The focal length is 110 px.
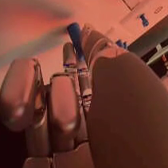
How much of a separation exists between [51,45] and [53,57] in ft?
0.104

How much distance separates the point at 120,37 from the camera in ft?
0.786

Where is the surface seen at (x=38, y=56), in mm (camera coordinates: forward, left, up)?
(174, 78, 36)

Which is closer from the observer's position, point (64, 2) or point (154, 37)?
point (64, 2)

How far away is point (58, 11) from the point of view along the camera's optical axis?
11.7 centimetres

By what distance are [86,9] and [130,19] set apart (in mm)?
109

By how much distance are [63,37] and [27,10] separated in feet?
0.242

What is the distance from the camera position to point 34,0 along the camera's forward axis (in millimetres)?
91

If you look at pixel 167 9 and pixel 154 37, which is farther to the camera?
pixel 154 37

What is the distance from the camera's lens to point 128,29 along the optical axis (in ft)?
0.719

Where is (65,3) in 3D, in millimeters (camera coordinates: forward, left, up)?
(111, 24, 73)

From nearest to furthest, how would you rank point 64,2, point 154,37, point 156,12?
1. point 64,2
2. point 156,12
3. point 154,37

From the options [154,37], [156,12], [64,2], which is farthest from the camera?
[154,37]

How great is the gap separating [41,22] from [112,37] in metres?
0.157

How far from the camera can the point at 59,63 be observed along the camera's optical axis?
0.232m

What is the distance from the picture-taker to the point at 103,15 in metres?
0.155

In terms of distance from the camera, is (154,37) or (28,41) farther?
(154,37)

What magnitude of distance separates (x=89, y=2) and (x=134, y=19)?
0.405 ft

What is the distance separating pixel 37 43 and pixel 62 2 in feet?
0.206

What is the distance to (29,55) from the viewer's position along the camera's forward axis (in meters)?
0.159

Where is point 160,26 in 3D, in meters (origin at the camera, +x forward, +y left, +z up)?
(0.299, -0.271, 0.169)

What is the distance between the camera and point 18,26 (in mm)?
106

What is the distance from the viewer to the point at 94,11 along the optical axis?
0.140m
